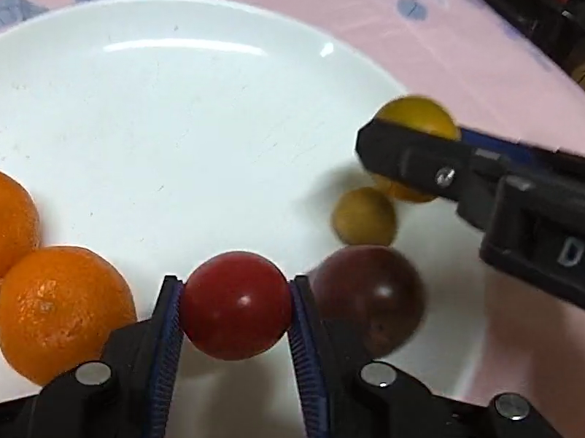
(1) Would a gripper entering from the right border of the photo reach the white oval plate located at column 168, row 133 sooner than one entering from the left border?
Solution: No
(2) If the camera pans right, will the white oval plate located at column 168, row 133 drift toward the middle of the frame?
Solution: No
